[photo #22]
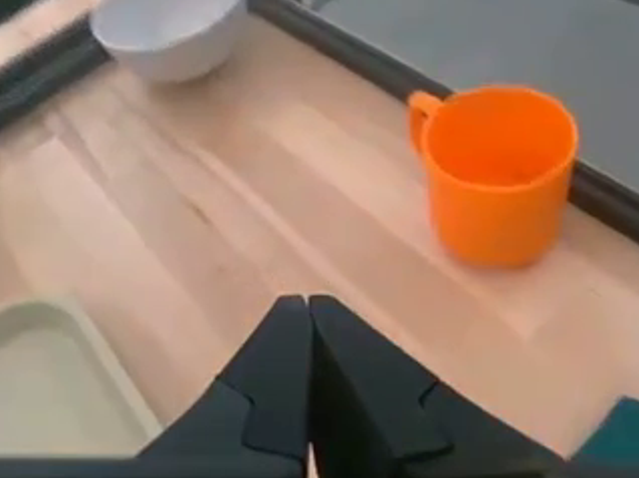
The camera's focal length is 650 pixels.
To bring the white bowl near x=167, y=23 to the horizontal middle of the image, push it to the right.
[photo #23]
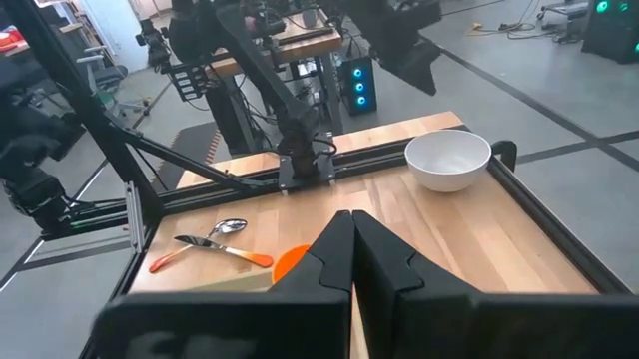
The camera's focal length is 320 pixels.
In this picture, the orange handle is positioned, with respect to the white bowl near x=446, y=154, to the left.
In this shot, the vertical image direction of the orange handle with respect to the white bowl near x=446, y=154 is down.
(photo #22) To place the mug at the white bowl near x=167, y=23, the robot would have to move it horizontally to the left in the image.
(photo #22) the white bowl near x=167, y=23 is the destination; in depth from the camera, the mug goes farther
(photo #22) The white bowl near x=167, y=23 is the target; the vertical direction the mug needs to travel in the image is up.
